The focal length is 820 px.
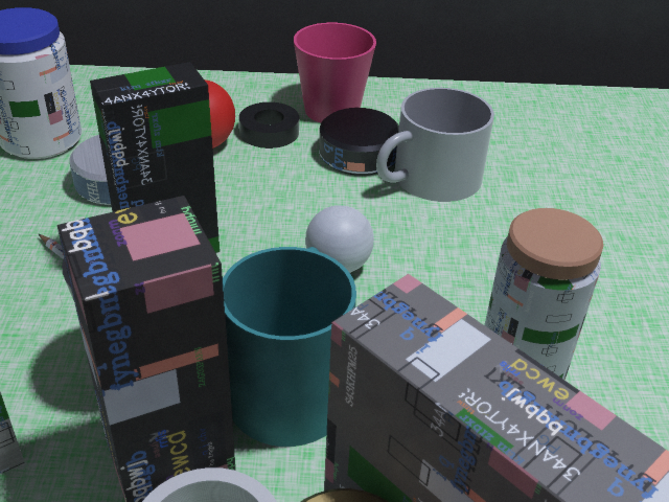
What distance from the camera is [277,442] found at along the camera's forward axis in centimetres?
57.3

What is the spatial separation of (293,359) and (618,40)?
2.571 feet

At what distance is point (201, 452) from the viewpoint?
20.64 inches

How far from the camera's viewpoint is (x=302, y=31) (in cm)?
89.8

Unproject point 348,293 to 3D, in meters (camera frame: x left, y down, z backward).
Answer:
(-0.010, 0.029, -0.558)

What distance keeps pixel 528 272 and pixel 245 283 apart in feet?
0.639

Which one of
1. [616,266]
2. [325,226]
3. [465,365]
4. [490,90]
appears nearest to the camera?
[465,365]

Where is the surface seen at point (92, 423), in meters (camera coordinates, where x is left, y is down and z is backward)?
(0.173, 0.123, -0.585)

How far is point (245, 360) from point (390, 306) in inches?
6.35

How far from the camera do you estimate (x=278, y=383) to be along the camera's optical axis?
1.749 ft

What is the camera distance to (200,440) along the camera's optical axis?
0.517 m

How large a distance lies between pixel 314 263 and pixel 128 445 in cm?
17.7

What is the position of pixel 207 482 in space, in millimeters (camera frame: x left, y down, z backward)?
(82, 149, -525)

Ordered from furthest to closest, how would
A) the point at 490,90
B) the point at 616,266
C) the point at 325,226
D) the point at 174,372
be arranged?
the point at 490,90 > the point at 616,266 > the point at 325,226 > the point at 174,372

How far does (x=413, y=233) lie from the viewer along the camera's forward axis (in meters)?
0.767

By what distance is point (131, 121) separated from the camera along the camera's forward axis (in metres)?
0.617

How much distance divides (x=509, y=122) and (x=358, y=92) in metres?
0.179

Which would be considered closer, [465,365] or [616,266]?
[465,365]

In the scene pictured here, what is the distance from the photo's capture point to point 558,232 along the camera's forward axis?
546mm

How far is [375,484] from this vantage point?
1.410 feet

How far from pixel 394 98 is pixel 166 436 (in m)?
0.574

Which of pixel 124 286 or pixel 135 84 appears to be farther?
pixel 135 84
